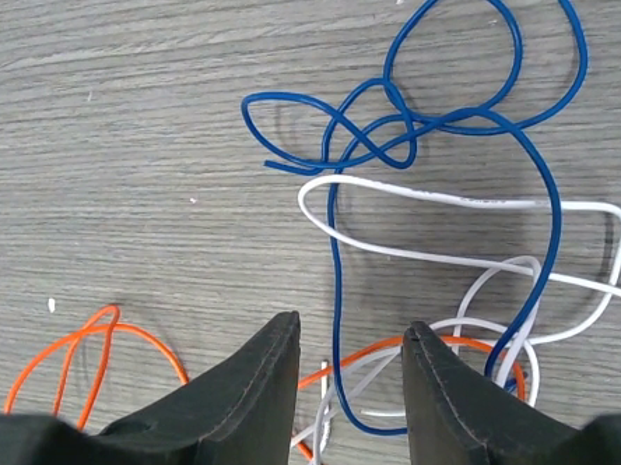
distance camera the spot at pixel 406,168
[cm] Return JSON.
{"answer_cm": 14.3}

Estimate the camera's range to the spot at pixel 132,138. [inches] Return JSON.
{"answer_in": 7.7}

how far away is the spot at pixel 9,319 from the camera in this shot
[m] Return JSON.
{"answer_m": 0.234}

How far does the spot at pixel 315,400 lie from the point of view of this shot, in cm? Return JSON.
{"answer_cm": 18.1}

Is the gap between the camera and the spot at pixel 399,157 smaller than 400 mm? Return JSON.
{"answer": true}

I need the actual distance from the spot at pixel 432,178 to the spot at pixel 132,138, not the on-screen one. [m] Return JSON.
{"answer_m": 0.105}

